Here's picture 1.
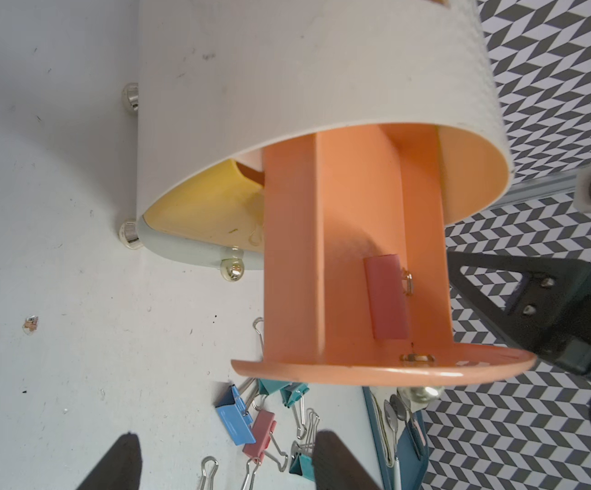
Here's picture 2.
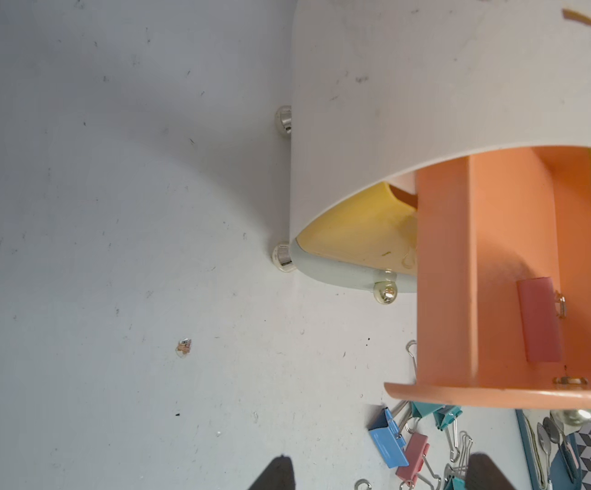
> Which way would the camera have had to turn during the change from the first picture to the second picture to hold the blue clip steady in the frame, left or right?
Right.
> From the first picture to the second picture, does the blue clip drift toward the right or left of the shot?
Right.
